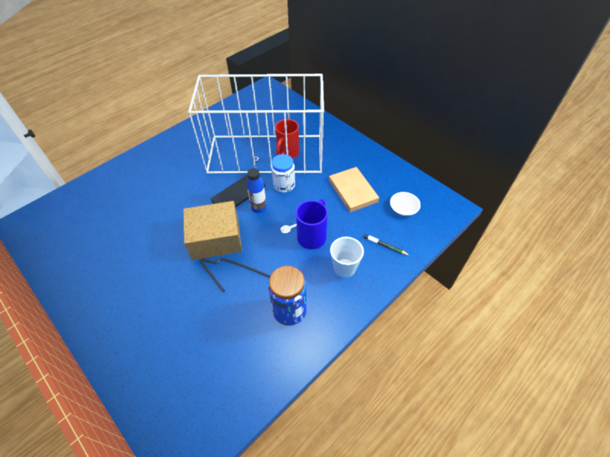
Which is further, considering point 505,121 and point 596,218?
point 596,218

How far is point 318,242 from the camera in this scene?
100.0 cm

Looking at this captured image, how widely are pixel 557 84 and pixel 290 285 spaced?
73.1cm

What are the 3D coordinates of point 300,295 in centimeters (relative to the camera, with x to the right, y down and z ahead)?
(-0.8, 13.5, 80.8)

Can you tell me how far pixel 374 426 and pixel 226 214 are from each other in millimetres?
875

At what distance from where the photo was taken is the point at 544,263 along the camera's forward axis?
5.560 feet

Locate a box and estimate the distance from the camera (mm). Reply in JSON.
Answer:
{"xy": [211, 230], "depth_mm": 965}

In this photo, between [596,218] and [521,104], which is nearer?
[521,104]

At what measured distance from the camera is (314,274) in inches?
38.42

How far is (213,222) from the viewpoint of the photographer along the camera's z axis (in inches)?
38.59

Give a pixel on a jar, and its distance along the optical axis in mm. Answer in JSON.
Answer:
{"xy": [287, 295], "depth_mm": 789}

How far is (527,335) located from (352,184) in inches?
37.59

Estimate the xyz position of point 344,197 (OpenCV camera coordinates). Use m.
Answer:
(0.107, -0.084, 1.095)

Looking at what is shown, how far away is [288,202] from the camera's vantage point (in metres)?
1.113

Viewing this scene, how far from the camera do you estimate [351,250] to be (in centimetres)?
96.5

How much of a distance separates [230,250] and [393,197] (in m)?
0.456

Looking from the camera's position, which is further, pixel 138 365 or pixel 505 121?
pixel 505 121

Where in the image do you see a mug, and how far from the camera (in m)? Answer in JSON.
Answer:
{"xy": [290, 138], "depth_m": 1.150}

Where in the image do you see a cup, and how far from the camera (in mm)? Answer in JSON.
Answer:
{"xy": [346, 254], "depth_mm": 983}

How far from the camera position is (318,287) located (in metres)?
0.955

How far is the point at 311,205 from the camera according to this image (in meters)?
0.991
